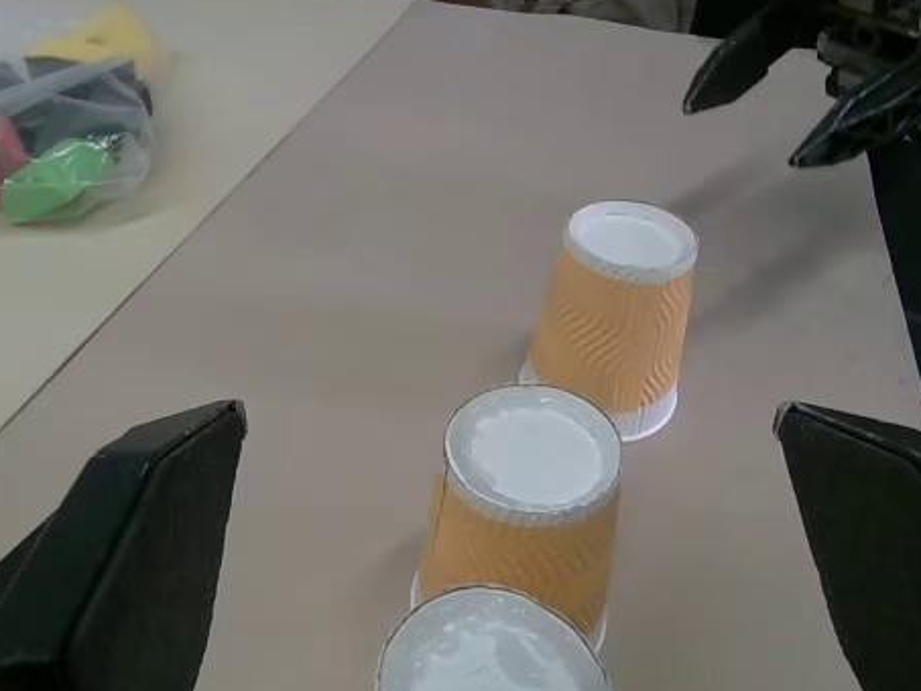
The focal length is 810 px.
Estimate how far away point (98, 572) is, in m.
0.06
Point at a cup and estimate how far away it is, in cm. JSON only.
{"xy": [612, 330], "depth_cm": 30.7}
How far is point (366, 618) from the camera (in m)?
0.27
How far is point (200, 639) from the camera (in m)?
0.09
